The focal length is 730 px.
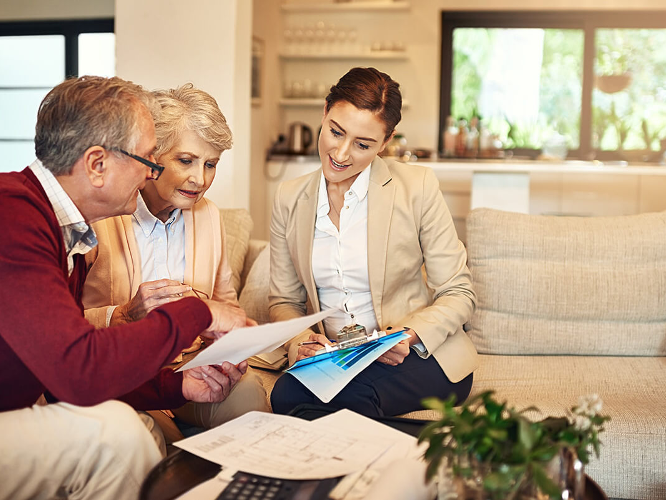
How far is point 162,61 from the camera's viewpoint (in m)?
3.94

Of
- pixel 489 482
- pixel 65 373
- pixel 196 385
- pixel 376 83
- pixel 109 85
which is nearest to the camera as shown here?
pixel 489 482

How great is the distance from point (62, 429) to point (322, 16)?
5.31 m

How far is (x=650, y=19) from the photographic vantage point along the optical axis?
587 centimetres

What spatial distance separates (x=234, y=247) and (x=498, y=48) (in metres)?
4.20

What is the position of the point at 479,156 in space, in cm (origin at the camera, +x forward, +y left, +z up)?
(533, -108, 68)

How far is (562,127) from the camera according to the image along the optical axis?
6.02 m

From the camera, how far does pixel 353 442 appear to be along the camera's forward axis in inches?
51.1

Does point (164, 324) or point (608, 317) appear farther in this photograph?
point (608, 317)

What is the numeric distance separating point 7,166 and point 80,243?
5256 mm

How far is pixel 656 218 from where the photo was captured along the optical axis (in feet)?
7.92

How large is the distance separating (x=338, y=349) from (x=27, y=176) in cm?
75

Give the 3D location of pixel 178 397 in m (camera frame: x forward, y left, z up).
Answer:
(1.61, 0.34, -0.33)

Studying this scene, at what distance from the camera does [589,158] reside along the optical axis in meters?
5.92

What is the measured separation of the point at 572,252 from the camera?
7.81 ft

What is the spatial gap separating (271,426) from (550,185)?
497cm

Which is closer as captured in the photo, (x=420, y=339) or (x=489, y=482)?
(x=489, y=482)

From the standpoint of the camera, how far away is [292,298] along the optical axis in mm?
2144

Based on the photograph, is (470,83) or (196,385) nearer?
(196,385)

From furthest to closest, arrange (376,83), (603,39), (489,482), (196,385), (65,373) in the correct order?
(603,39), (376,83), (196,385), (65,373), (489,482)

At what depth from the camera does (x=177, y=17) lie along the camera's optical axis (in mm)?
3911

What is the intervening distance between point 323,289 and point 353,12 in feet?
14.6

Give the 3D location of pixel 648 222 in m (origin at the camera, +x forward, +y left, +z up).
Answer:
(2.40, -1.04, 0.09)
